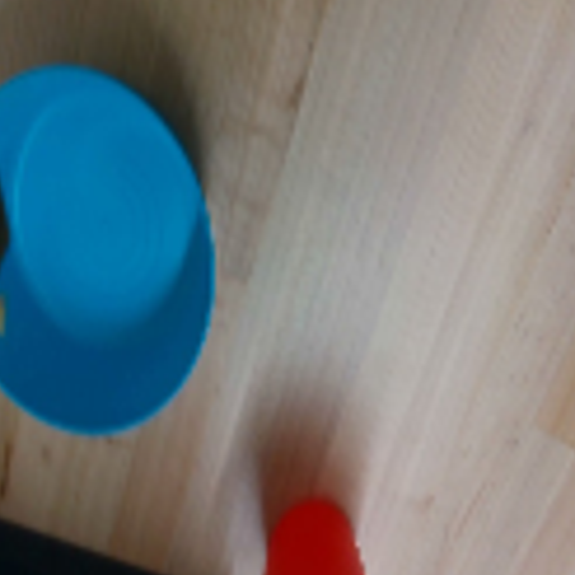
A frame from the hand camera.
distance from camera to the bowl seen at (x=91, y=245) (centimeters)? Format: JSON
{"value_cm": 31.0}
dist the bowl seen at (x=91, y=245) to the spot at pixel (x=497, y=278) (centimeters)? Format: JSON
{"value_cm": 21.4}
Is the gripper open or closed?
It can't be determined, because the gripper's jaws aren't clearly visible.
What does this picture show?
A blue round container, likely a bowl, sits on a light wooden surface, with a rounded red object at the bottom edge and a dark shape in the lower left corner.
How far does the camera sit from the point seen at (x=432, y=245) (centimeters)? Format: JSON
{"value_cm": 29.7}
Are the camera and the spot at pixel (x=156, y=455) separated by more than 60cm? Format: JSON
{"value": false}
